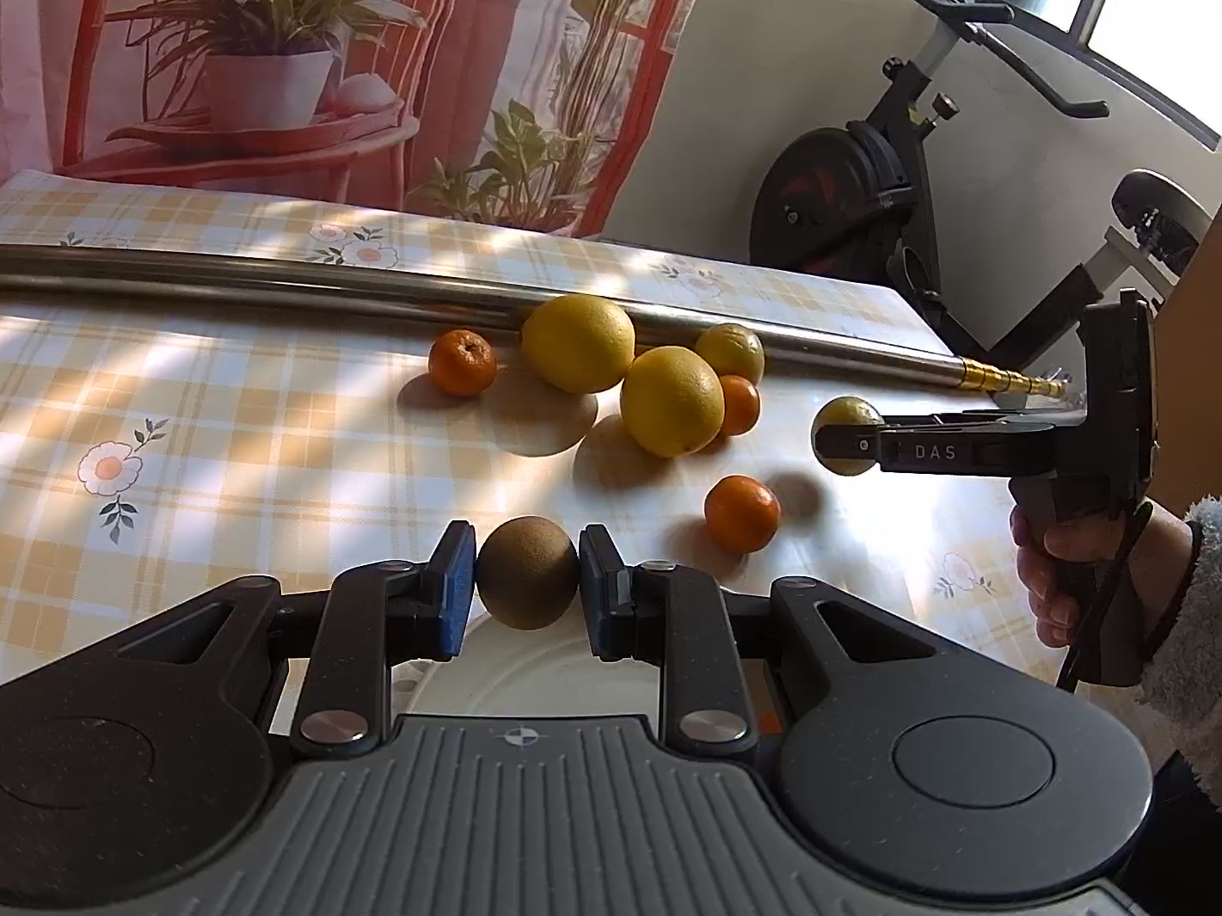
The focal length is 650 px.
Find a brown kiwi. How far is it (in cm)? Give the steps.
Location: (527, 562)
Opposite edges: (527, 516), (527, 629)
Apparent span = 629 - 516 = 113 px
True span ≈ 2.6 cm
Depth = focal length × true span / apparent span = 650 × 2.6 / 113 = 15.0 cm
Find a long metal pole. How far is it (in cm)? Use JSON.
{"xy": [155, 274], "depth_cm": 31.3}
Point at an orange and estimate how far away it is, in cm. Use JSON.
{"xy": [742, 507], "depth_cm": 29.1}
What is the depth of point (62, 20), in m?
0.361
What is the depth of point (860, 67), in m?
1.321
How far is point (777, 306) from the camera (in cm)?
52.6
